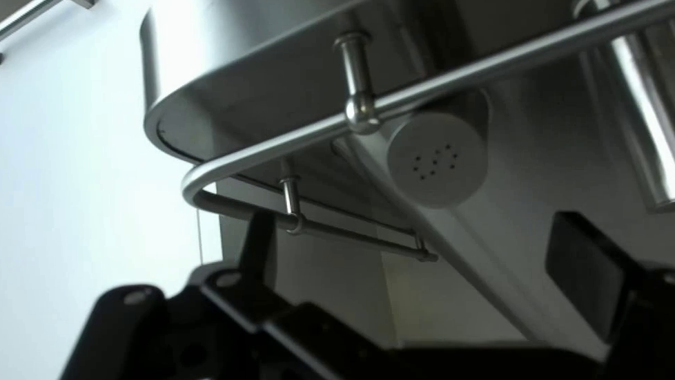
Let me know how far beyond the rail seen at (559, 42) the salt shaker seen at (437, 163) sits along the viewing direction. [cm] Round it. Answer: About 3 centimeters
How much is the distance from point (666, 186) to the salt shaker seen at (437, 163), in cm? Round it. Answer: About 7 centimeters
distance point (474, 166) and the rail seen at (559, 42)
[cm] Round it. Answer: About 5 centimeters
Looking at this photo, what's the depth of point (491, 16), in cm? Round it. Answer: About 19 centimeters
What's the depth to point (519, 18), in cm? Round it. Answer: About 20 centimeters
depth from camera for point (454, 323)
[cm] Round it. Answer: About 62 centimeters
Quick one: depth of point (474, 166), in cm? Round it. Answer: About 19 centimeters
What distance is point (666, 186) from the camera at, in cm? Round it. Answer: About 17 centimeters
